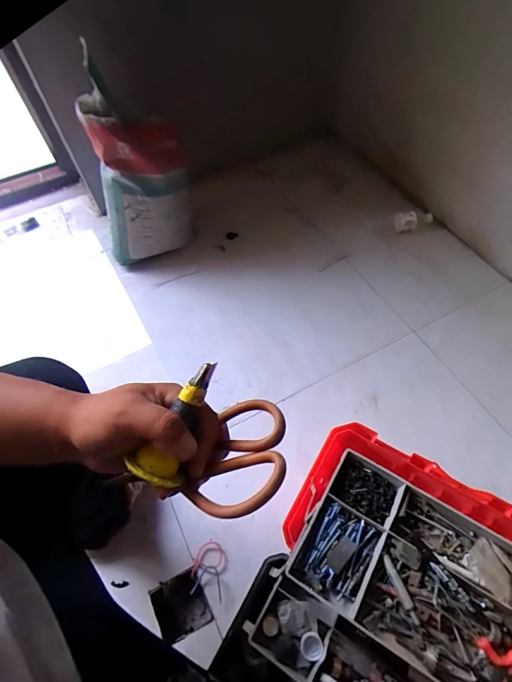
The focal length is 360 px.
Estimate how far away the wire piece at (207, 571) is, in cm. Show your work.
Endpoints: (210, 540), (220, 603)
True span ~ 13.5 cm
Span in the image = sqrt((220 - 210)**2 + (603 - 540)**2) = 64 px
Distance from the camera = focal length * true span / span in the image = 360 * 13.5 / 64 = 75.9 cm
